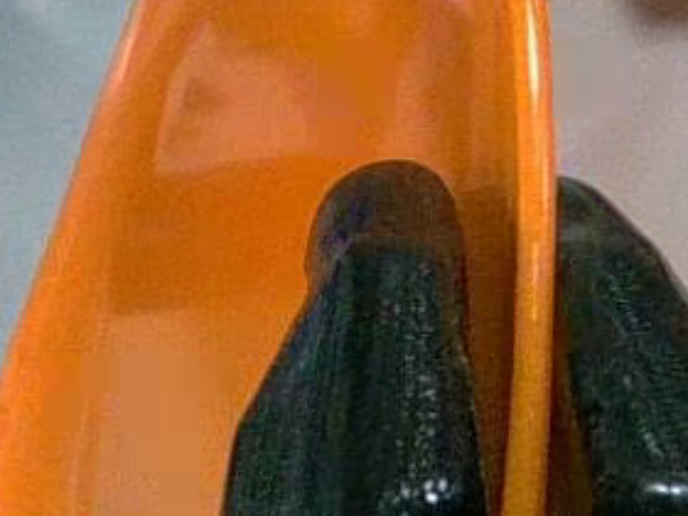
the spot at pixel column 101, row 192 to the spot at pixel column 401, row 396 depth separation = 0.143 m
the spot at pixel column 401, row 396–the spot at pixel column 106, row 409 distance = 0.154 m
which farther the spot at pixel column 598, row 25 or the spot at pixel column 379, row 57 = the spot at pixel column 598, row 25
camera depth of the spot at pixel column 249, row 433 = 0.070 m
